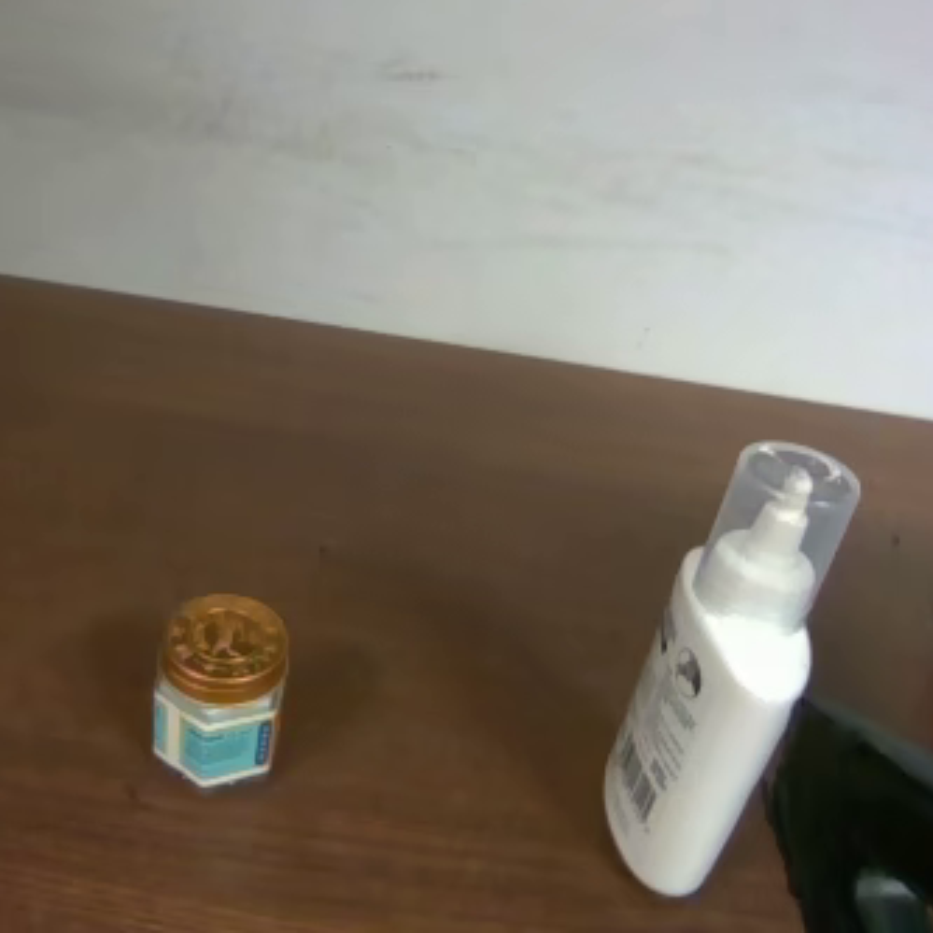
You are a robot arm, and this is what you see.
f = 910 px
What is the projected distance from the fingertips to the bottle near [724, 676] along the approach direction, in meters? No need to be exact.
Looks like 0.11 meters.
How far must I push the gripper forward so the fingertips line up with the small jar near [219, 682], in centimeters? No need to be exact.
Roughly 14 centimeters.
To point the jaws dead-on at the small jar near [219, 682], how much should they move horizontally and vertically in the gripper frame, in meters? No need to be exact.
It's 0.04 meters left and 0.11 meters down in the gripper's frame.
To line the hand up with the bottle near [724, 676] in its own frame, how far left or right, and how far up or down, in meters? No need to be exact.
In the gripper's own frame, pointing the fingers straight at the bottle near [724, 676] calls for a shift of 0.10 meters right and 0.09 meters down.
